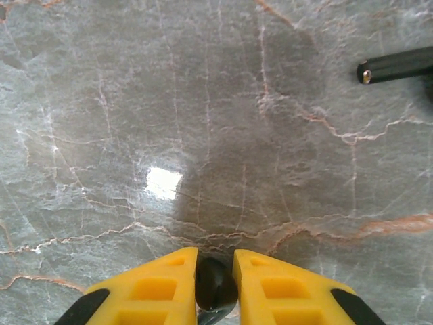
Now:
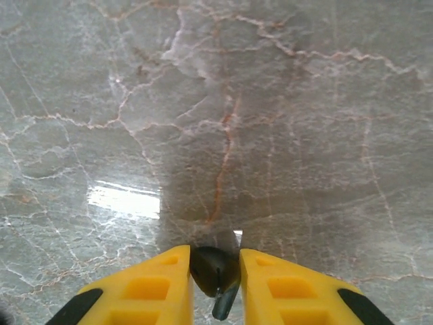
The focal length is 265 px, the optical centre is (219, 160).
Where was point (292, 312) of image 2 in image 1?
on the gripper
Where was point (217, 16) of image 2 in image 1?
out of view
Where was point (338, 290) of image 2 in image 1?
on the gripper
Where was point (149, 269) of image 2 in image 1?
on the gripper
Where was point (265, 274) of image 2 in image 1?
on the gripper
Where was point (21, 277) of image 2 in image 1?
out of view
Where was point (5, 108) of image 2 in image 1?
out of view
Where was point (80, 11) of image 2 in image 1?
out of view
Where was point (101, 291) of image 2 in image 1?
on the gripper
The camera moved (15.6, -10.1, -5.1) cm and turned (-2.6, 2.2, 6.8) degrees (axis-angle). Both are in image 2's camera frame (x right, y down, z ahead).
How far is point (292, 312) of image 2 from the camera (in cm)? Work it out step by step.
Same point in image 1: it moves with the camera, so can't triangulate
Depth by eye ≈ 5.6 cm
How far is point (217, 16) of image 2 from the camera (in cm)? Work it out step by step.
Same point in image 1: out of view, so can't triangulate
Depth by eye ≈ 6.7 cm
